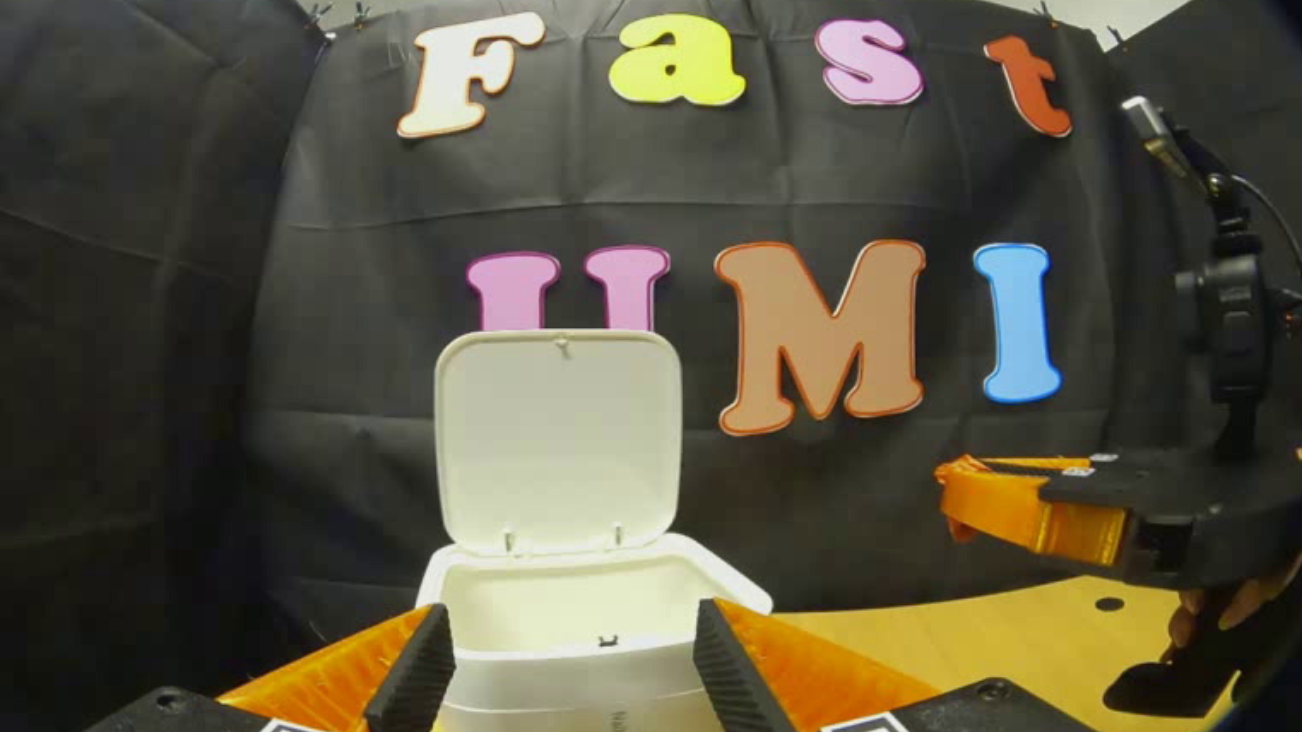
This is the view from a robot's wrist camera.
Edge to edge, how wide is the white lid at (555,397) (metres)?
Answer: Around 0.189 m
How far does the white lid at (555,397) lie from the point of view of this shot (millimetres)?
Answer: Around 406 mm
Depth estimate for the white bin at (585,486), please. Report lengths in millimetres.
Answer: Around 413 mm
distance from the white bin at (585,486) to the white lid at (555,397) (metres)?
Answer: Around 0.085 m
